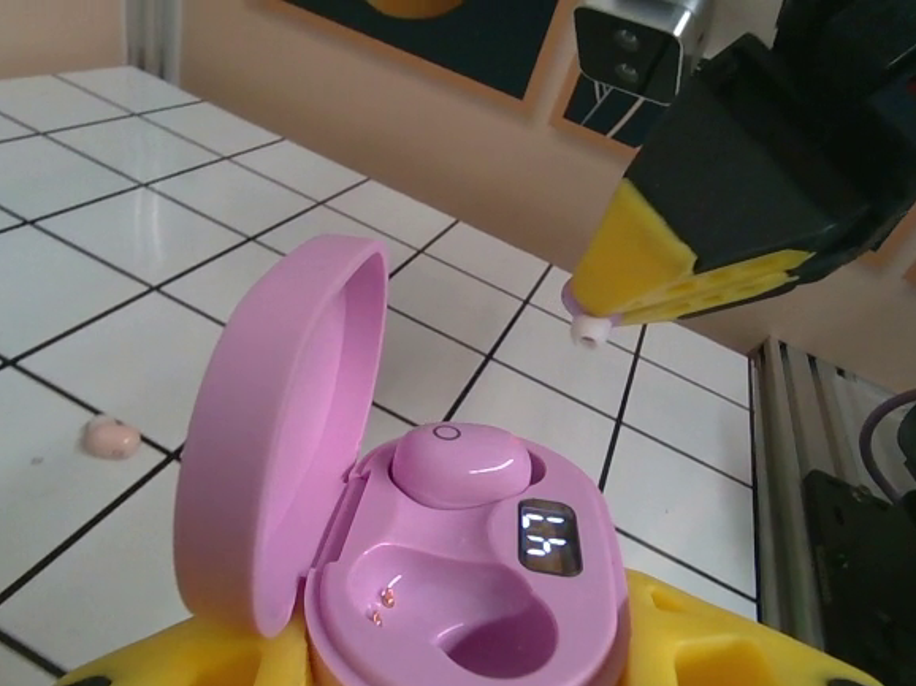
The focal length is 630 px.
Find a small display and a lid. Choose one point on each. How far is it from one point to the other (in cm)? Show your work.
Small display: pixel (550, 539), depth ~ 8.5 cm
Lid: pixel (286, 388), depth ~ 5.5 cm
Offset in the image plane ~ 3.5 cm
Depth offset = 8.5 - 5.5 = 3.0 cm
Distance = sqrt(offset in the image plane**2 + depth offset**2) = sqrt(3.5**2 + 3.0**2) = 4.6 cm
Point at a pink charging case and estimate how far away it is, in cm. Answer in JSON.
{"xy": [452, 563], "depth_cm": 8.1}
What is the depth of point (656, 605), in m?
0.080
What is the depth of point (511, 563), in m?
0.080
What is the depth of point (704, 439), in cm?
44.7
